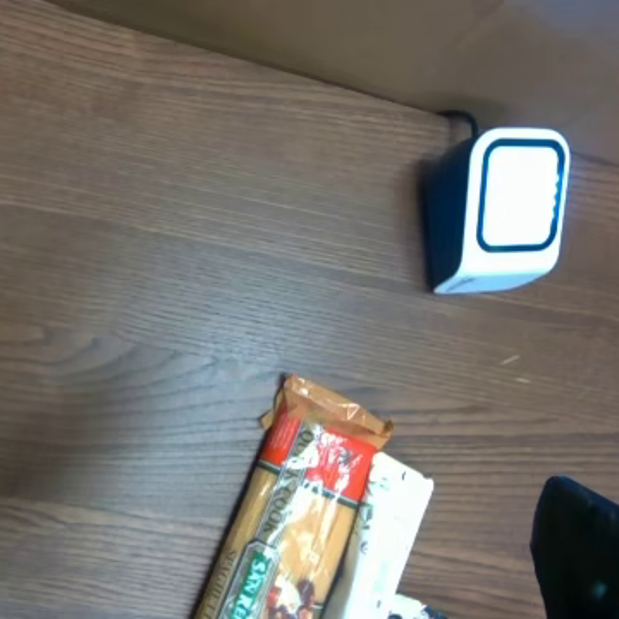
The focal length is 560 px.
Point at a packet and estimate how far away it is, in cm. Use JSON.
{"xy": [275, 566], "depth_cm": 40.0}
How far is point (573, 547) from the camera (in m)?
0.077
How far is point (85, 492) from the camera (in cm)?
40.9
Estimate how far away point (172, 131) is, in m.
0.459
